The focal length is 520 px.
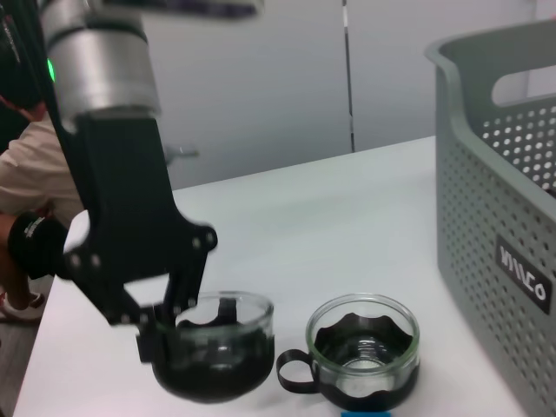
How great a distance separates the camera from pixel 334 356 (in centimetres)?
38.6

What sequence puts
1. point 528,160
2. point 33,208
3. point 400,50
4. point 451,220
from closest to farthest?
point 451,220
point 528,160
point 400,50
point 33,208

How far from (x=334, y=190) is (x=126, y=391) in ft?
1.058

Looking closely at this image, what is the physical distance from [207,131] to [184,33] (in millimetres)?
140

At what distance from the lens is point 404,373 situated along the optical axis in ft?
1.104

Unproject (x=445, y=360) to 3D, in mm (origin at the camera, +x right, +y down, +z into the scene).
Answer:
(116, 107, 382)

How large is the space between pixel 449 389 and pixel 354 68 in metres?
0.501

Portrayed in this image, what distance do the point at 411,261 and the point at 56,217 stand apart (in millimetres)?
1193

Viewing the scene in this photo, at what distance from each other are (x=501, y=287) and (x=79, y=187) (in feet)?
3.293

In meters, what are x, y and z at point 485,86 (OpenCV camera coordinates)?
(0.160, -0.099, 0.420)

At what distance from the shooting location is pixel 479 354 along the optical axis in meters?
0.381

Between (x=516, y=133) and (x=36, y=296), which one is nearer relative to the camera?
(x=516, y=133)

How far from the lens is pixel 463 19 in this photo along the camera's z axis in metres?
0.723

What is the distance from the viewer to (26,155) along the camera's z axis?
4.245 feet

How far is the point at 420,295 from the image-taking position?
44.2 cm

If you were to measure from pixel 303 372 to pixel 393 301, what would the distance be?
86 millimetres

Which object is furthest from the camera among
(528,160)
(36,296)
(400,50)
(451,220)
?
(36,296)

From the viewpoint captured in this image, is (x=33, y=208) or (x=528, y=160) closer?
(x=528, y=160)

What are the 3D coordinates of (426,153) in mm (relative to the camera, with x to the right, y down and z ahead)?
(181, -73, 666)

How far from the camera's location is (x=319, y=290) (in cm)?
46.7

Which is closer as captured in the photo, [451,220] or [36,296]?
[451,220]

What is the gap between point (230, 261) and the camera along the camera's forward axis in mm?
524

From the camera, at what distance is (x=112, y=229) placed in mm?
294
